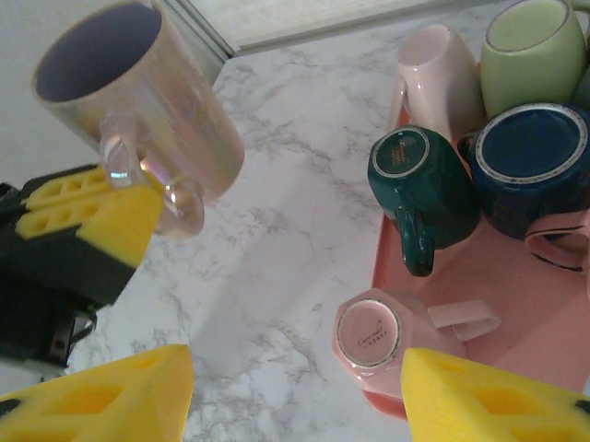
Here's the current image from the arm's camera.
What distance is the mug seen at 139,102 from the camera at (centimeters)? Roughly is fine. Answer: 19
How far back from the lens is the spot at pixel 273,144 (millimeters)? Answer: 581
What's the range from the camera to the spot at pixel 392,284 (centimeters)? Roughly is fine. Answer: 37
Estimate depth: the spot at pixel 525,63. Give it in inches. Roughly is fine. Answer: 11
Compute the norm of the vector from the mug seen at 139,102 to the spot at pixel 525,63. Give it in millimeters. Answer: 288
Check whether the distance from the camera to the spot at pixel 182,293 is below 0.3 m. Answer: No
